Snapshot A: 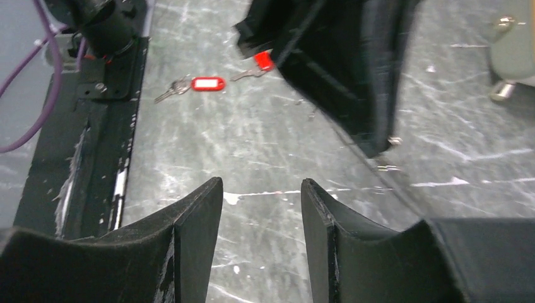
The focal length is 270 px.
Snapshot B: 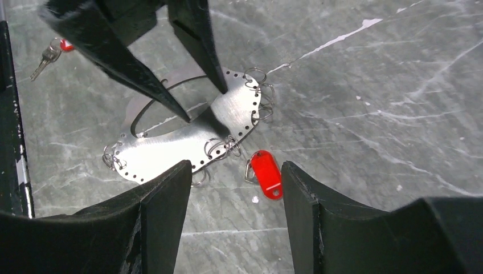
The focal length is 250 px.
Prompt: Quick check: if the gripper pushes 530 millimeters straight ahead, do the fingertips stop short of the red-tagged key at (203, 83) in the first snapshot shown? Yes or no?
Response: no

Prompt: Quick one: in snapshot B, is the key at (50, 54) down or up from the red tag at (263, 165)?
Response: up

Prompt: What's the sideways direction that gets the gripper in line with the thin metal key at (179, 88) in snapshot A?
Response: left

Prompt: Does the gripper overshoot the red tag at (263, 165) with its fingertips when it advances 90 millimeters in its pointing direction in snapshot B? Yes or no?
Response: yes

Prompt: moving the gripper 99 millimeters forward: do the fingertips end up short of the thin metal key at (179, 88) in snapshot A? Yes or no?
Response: yes

